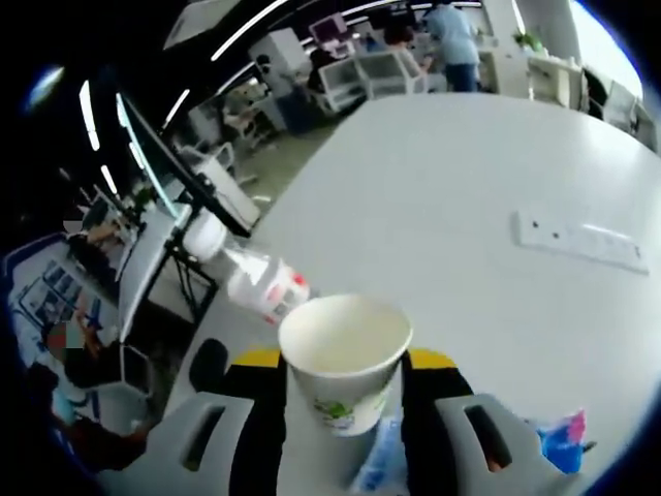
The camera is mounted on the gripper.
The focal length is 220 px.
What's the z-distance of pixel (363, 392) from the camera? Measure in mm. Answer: 85
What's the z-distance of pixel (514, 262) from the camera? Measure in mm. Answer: 190
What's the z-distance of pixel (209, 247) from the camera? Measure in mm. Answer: 127
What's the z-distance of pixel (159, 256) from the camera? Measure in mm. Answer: 252
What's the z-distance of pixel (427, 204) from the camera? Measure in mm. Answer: 291
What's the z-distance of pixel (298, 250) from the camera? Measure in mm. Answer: 337
